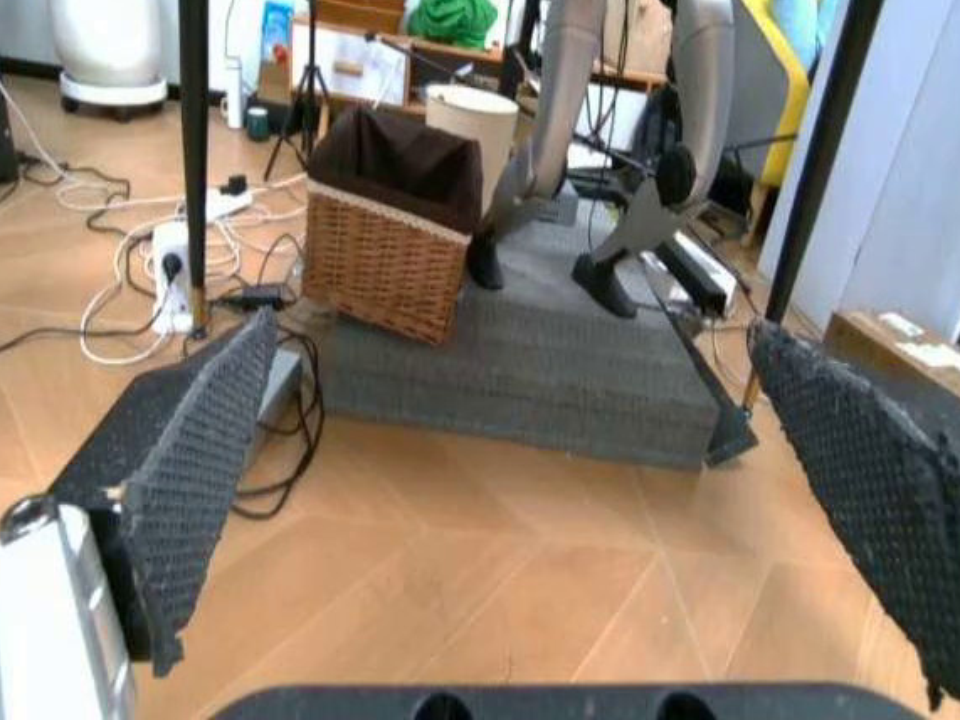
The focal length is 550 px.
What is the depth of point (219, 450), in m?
0.095
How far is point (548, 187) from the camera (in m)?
1.075
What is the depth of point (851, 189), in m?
1.589
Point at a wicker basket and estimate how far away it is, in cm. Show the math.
Pixel: (384, 264)
Edge pixels: (308, 239), (457, 292)
Apparent size = √((457 − 308)² + (292 − 239)²) = 158 px
True size ≈ 28.6 cm
Distance from the camera = focal length × true size / apparent size = 550 × 28.6 / 158 = 99.6 cm
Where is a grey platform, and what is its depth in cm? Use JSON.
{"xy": [537, 367], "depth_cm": 106.1}
